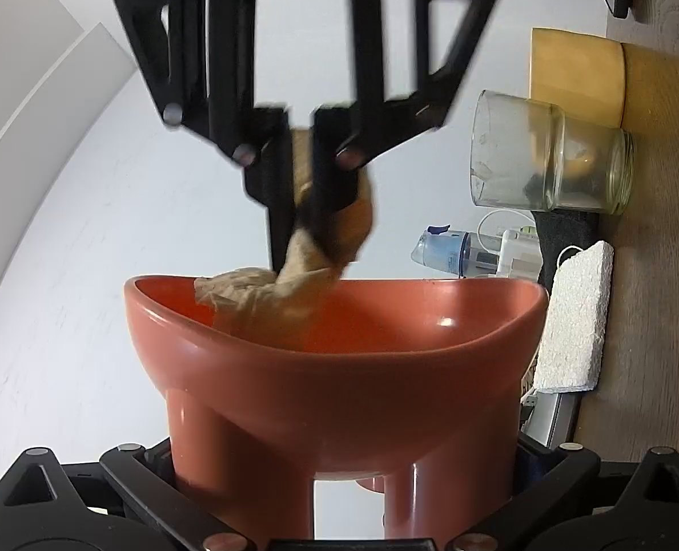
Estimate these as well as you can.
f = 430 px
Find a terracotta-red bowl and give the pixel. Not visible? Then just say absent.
341,365
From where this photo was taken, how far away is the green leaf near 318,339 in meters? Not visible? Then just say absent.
absent
